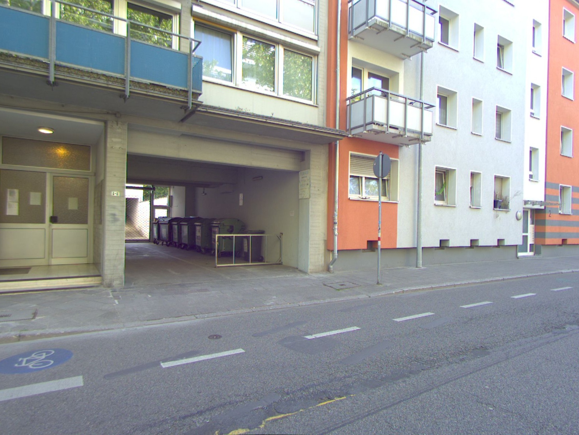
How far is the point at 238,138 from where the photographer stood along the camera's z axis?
29.9 ft

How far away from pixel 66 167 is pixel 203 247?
22.3 feet

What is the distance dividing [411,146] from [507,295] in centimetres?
575

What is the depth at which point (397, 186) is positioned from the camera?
1192 cm

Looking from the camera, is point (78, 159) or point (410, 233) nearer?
point (78, 159)

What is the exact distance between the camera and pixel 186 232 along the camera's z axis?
51.8 feet

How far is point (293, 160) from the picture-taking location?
34.4ft

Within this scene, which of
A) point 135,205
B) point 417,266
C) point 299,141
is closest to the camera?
point 299,141

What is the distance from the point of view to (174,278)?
8116 mm

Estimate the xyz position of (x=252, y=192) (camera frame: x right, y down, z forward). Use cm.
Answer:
(-138, -90, 1320)

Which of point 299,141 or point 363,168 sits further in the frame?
point 363,168

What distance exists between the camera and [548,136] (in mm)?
17634

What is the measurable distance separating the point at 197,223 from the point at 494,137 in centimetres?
1269

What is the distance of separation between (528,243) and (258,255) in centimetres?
1381

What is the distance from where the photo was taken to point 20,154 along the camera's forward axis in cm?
838

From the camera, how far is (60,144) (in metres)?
8.86

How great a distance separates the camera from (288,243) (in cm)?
1118

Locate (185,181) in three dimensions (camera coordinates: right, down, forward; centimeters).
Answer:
(-469, -157, 1586)

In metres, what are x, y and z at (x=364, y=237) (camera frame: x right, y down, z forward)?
(2.28, 0.58, 11.07)

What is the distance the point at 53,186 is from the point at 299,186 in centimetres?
650

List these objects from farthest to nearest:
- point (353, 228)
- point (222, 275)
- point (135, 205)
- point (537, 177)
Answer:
1. point (135, 205)
2. point (537, 177)
3. point (353, 228)
4. point (222, 275)

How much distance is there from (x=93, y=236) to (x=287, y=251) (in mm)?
5564

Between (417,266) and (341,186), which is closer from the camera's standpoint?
(341,186)
